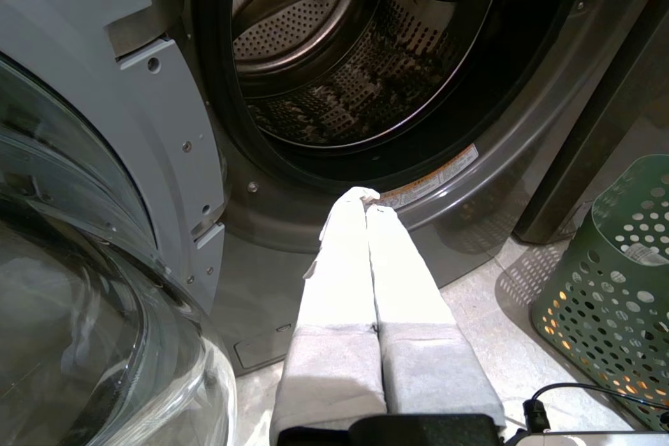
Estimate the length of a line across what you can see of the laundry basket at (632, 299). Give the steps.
True size ≈ 38.7 cm
Edges: (632, 164), (632, 393)
Size in pixels = 393 - 164 = 229 px
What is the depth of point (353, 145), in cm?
62.2
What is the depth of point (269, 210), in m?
0.50
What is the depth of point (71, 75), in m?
0.21
